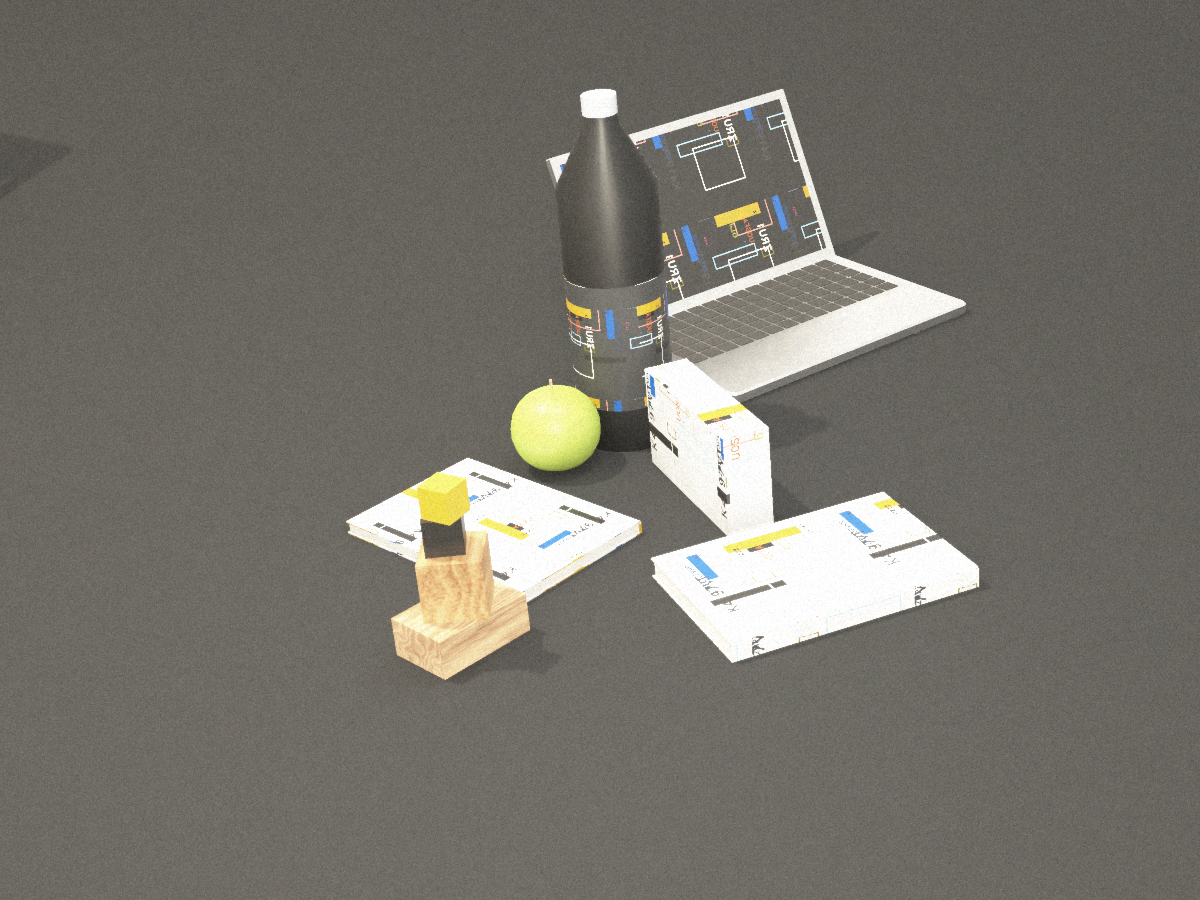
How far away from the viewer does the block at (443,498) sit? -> 133 cm
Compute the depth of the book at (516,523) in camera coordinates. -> 154 cm
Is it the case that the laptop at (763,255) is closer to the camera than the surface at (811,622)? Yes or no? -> no
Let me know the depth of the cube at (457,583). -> 136 cm
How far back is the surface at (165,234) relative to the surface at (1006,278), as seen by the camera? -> 37 cm
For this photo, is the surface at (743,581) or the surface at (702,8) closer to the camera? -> the surface at (743,581)
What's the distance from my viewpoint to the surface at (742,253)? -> 196 cm
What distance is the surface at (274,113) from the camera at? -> 277 cm
